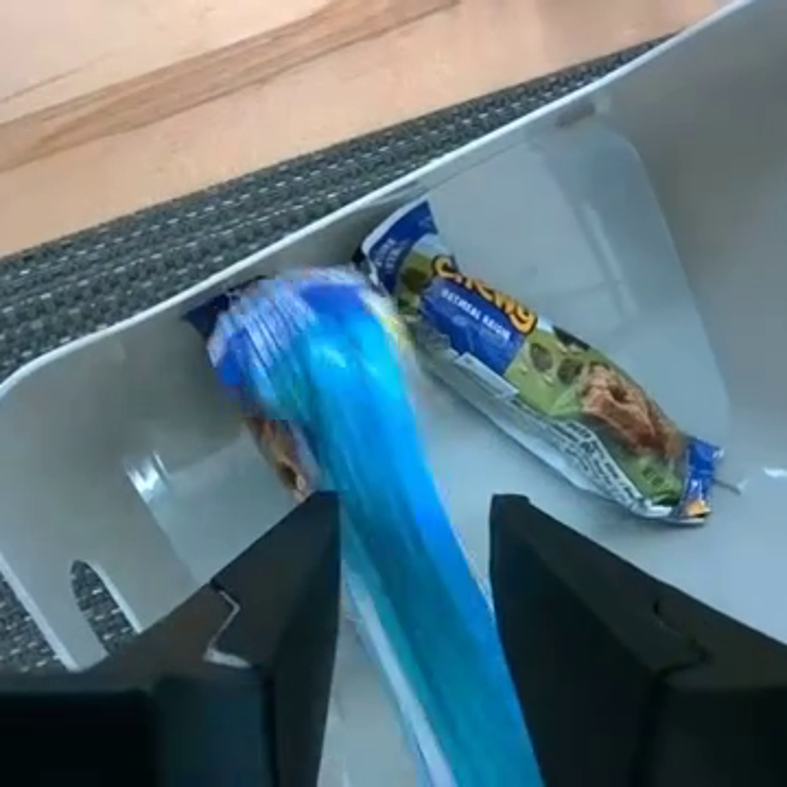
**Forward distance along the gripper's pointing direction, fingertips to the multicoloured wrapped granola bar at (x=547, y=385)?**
86 millimetres.

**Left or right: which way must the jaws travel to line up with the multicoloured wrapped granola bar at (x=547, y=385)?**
Right.

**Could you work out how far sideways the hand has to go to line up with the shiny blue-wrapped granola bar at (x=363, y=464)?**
Left 8 millimetres.

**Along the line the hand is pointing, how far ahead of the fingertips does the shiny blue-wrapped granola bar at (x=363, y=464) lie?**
25 millimetres.

